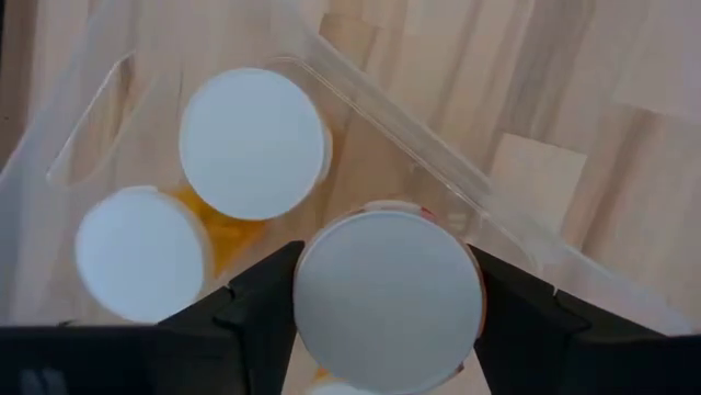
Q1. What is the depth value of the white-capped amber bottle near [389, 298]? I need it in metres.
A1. approximately 0.083 m

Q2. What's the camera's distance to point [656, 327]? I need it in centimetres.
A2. approximately 17.8 cm

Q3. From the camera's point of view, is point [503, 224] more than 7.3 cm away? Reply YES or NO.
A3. YES

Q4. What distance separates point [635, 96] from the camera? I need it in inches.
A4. approximately 6.3 in

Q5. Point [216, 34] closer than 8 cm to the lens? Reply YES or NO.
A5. NO

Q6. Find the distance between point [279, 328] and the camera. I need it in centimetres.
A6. approximately 8.1 cm

